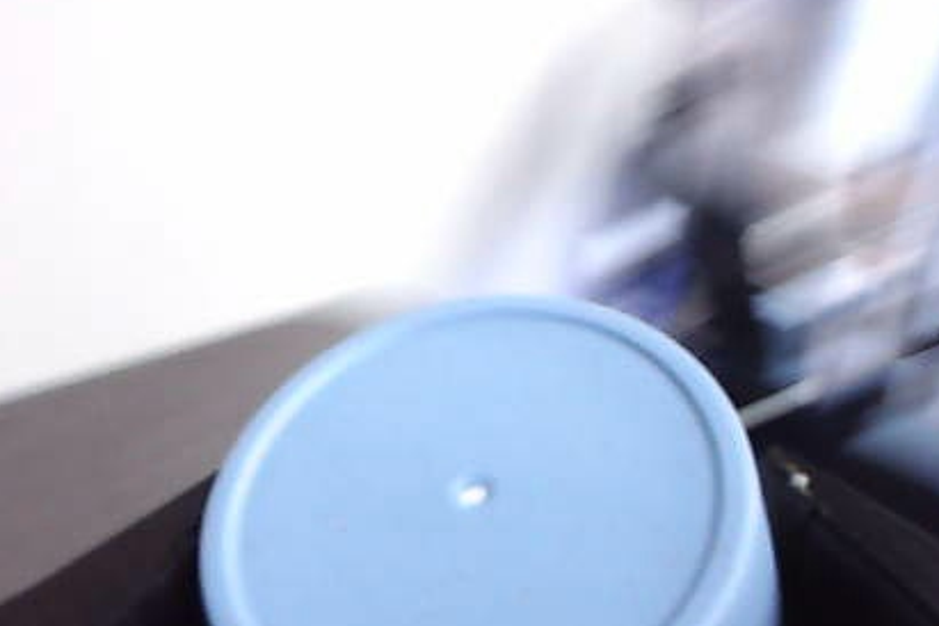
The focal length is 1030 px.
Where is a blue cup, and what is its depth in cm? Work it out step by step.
Location: (490, 583)
Endpoints: (202, 562), (771, 562)
Size in the image = 771 - 202 = 569 px
True size ≈ 5.4 cm
Distance from the camera = focal length * true size / size in the image = 1030 * 5.4 / 569 = 9.8 cm
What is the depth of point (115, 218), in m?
0.841
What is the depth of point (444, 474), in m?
0.103
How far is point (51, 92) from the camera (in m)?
0.742
